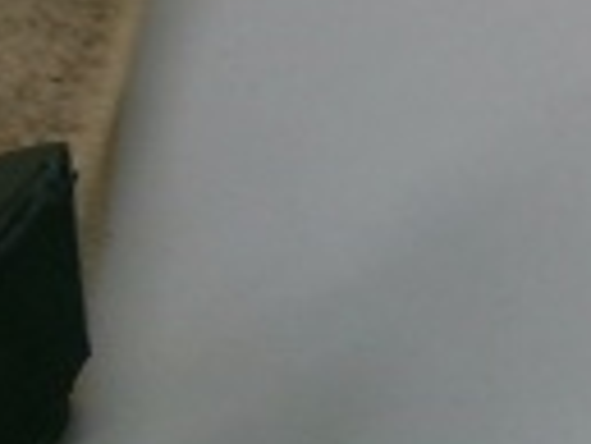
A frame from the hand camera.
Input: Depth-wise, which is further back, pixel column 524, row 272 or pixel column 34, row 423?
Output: pixel column 524, row 272
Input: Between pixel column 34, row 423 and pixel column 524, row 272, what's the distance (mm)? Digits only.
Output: 100
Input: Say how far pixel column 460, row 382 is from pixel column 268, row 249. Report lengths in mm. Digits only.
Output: 39
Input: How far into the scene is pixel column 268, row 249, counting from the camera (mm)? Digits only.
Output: 170
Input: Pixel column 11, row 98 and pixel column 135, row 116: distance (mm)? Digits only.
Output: 24
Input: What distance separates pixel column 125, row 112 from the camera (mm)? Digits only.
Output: 182
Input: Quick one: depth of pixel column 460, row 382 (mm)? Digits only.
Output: 159
